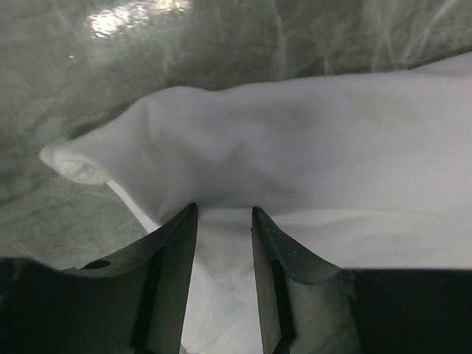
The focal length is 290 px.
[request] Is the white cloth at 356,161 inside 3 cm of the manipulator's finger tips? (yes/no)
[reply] No
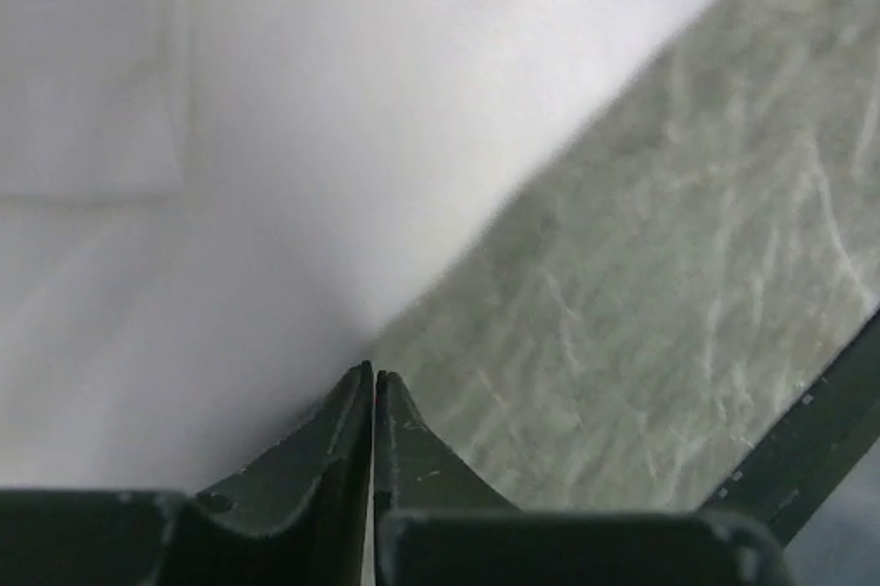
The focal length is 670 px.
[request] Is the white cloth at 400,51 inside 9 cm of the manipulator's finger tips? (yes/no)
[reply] Yes
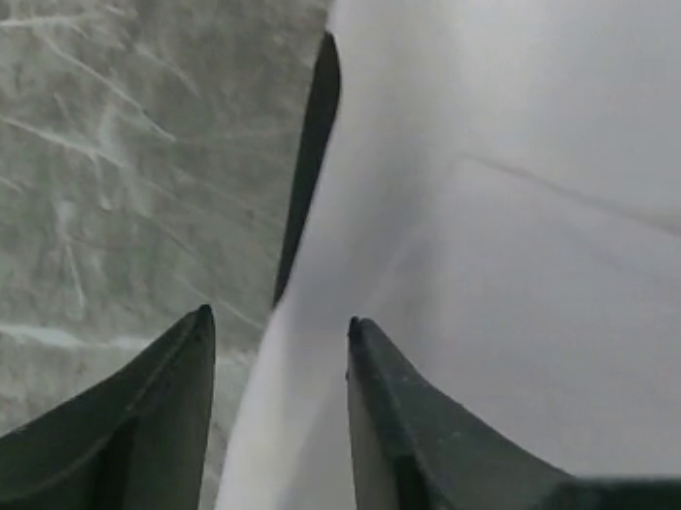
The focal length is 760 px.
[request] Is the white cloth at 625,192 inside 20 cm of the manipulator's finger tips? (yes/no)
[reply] Yes
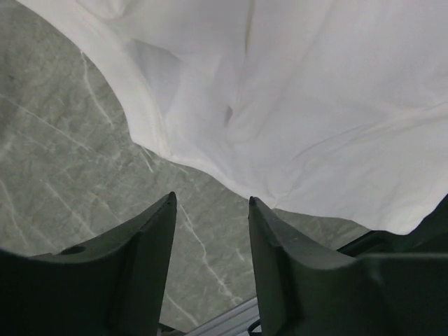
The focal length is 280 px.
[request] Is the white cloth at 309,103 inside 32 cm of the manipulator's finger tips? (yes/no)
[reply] Yes
